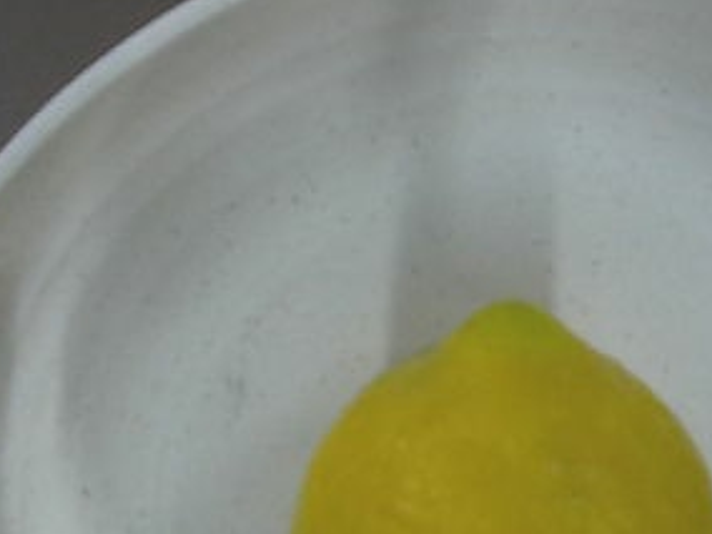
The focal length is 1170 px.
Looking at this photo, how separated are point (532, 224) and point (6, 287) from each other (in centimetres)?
7.7

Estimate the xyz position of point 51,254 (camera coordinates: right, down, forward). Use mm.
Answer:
(-43, -2, 170)

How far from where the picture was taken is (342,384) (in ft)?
0.615

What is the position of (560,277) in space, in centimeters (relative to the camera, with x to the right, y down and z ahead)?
(3.2, 0.2, 18.3)

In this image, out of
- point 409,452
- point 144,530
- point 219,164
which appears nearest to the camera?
point 409,452

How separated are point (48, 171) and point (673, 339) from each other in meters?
0.099

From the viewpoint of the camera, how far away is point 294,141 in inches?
6.81

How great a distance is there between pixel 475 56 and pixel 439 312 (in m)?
0.041

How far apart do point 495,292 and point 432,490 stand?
47 millimetres

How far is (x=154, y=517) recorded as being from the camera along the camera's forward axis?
0.193 m

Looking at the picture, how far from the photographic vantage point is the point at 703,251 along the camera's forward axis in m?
0.182

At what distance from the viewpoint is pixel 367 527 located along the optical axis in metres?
0.150

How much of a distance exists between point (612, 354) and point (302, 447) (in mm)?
52

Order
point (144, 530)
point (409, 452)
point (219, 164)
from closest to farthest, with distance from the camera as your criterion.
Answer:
point (409, 452) < point (219, 164) < point (144, 530)

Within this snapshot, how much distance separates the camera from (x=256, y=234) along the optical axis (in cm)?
17.9

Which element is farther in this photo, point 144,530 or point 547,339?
point 144,530

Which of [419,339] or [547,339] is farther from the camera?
[419,339]

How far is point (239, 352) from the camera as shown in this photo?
185 millimetres

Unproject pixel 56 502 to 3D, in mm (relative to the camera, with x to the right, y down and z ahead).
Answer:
(-46, 36, 189)

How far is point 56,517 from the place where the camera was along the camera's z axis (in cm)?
19.0

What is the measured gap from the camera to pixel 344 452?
0.159m

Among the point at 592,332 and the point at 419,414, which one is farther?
the point at 592,332

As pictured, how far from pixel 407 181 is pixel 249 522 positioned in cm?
6.1
